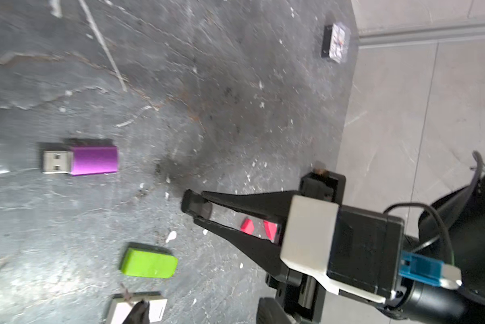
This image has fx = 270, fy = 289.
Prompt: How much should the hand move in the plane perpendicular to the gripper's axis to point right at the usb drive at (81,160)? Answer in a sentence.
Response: The alignment correction needed for the usb drive at (81,160) in the end effector's frame is 7 centimetres to the left and 2 centimetres up.

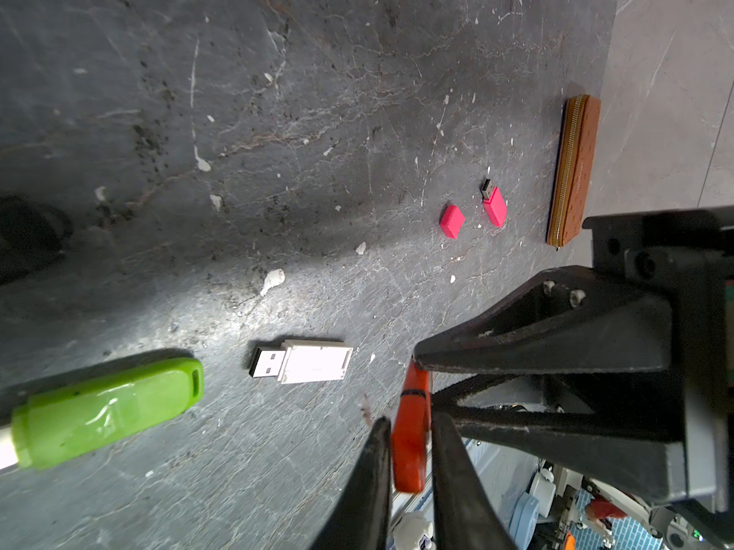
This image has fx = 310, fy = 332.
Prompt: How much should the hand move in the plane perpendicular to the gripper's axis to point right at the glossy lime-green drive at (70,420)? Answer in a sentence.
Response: The alignment correction needed for the glossy lime-green drive in the end effector's frame is 10 centimetres to the left and 1 centimetre up.

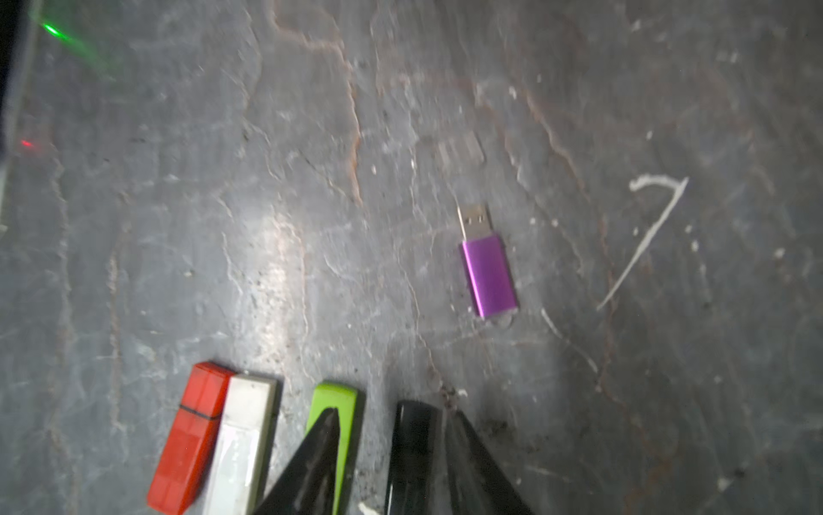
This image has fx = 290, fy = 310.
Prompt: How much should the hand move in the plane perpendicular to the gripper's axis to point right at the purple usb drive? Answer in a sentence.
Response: The alignment correction needed for the purple usb drive in the end effector's frame is 4 centimetres to the right and 3 centimetres up.

